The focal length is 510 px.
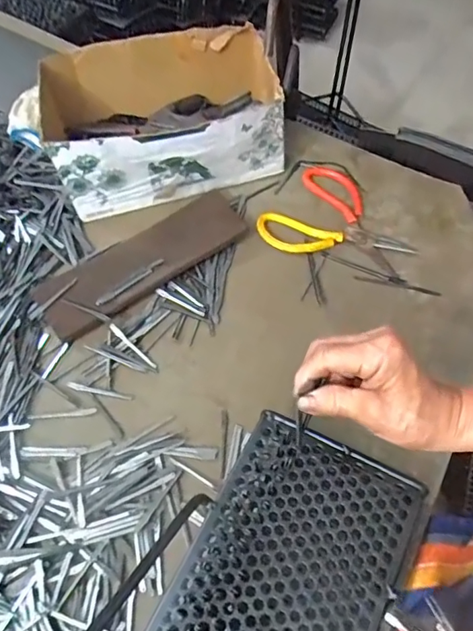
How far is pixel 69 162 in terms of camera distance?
0.596 m

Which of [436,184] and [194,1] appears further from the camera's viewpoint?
[194,1]

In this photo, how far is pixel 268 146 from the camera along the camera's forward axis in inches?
25.51

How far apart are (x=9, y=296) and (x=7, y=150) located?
24.6cm

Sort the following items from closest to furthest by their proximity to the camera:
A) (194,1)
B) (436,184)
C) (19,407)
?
1. (19,407)
2. (436,184)
3. (194,1)

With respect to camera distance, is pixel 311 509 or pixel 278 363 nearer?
pixel 311 509

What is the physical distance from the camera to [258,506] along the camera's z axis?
0.393 metres

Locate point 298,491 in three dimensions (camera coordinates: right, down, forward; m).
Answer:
(0.049, 0.139, 0.399)

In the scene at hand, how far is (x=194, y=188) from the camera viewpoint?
673mm

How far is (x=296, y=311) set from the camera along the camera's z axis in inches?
22.93

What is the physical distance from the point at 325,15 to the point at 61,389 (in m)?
1.867

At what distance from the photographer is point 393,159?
0.705 m

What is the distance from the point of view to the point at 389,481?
39.9 cm

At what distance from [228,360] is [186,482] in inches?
5.34

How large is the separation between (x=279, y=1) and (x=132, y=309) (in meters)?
0.371

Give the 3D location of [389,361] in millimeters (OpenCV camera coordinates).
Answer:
(100, 30, 330)

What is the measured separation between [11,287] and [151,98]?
0.350 metres

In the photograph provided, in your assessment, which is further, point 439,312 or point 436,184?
point 436,184

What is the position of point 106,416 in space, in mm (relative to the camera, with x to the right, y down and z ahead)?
(-131, 103, 518)

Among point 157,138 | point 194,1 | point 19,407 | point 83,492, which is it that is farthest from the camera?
point 194,1

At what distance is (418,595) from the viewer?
0.415 m

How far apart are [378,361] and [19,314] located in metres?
0.420

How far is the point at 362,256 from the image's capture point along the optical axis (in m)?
0.613
